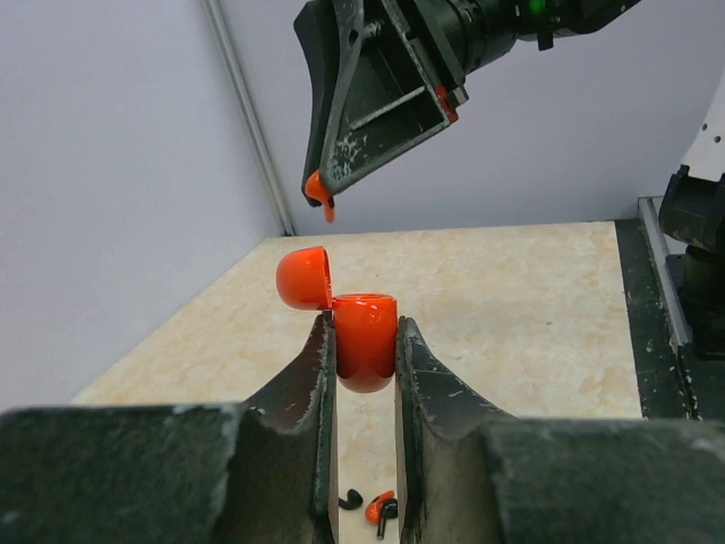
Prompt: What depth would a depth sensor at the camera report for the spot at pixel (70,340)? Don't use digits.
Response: Six hundred twenty-six millimetres

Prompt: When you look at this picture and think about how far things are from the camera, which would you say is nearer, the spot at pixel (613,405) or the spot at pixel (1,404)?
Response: The spot at pixel (613,405)

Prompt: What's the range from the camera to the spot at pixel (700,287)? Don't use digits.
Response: Four hundred seventy millimetres

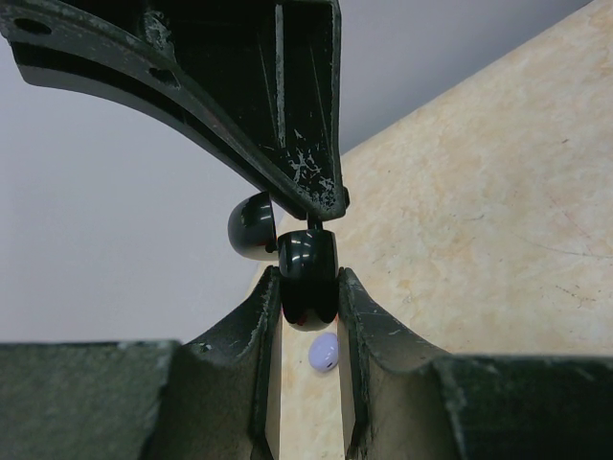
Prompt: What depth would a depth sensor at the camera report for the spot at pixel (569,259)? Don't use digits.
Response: Three hundred twenty-three millimetres

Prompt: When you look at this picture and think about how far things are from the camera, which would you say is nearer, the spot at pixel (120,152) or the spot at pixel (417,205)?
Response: The spot at pixel (417,205)

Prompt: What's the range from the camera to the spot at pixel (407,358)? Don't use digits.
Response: Seventy-one millimetres

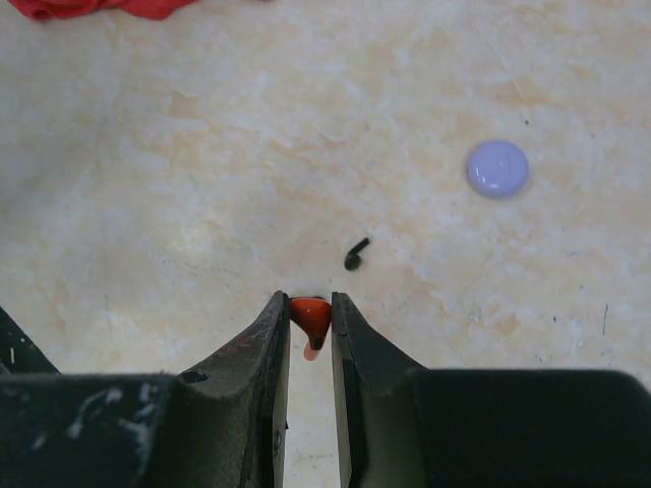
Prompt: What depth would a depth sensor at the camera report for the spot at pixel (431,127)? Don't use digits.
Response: Three hundred fifty-eight millimetres

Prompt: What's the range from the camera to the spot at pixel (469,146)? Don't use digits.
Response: Three hundred fifty-two millimetres

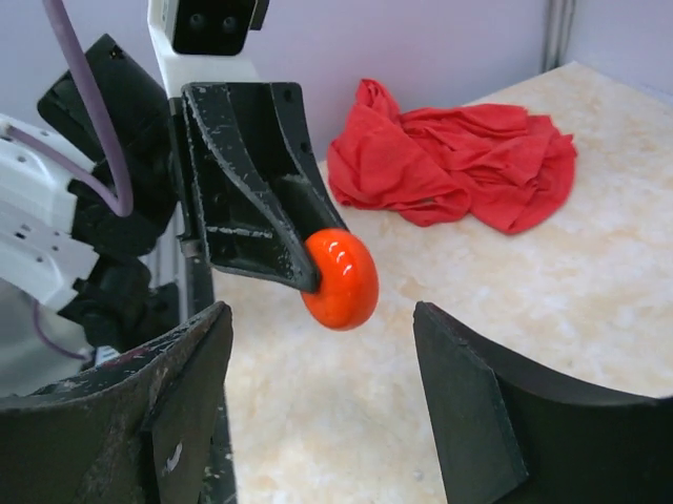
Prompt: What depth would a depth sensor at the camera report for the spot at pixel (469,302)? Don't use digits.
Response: Four hundred fifty-six millimetres

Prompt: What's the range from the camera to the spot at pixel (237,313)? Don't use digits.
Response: Five hundred thirty-six millimetres

